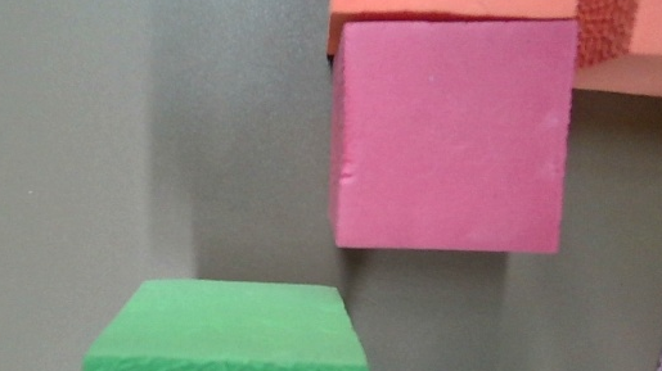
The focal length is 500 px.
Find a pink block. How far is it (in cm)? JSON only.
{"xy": [450, 113], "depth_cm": 12.9}
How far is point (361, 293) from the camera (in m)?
0.195
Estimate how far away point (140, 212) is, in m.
0.200
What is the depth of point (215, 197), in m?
0.196
